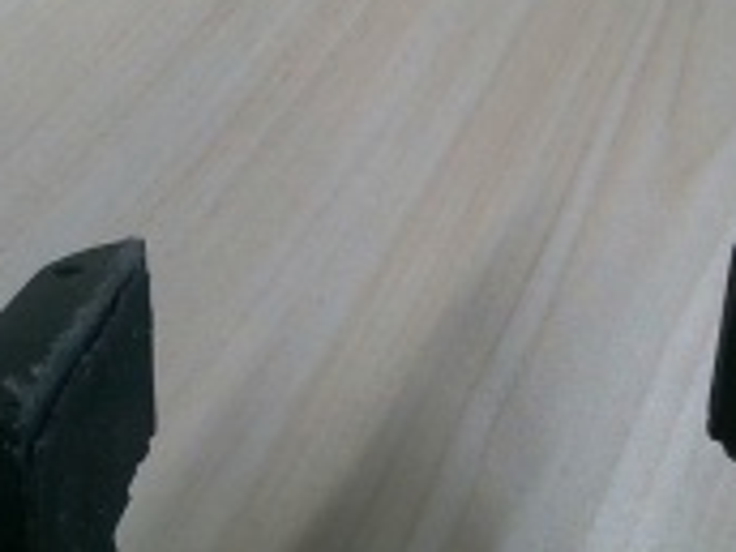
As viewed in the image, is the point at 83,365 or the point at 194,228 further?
the point at 194,228

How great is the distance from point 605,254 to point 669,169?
0.022 meters

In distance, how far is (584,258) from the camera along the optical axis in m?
0.153

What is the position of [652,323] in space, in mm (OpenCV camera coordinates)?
(46, 8, 151)

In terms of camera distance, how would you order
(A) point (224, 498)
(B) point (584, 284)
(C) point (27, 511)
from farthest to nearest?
(B) point (584, 284)
(A) point (224, 498)
(C) point (27, 511)

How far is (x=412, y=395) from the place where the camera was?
0.455 feet

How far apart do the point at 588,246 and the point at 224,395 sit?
0.064 m

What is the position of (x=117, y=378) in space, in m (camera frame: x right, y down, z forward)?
(-0.022, 0.009, 0.081)

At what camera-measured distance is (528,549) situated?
0.134 metres

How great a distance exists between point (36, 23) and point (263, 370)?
67 mm

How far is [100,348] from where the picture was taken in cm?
7.7

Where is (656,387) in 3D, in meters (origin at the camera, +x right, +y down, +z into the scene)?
(0.045, 0.017, 0.147)

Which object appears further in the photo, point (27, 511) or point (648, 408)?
point (648, 408)

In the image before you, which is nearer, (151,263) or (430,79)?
(151,263)

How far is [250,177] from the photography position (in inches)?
5.73

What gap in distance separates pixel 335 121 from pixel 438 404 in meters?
0.049

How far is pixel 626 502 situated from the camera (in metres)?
0.139

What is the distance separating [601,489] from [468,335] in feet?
0.098

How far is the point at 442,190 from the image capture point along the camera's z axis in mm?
152

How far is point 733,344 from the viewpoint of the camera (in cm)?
8.4

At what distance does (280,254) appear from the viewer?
0.142 m

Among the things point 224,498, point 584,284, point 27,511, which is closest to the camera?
point 27,511

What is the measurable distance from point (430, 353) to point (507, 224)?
26 millimetres
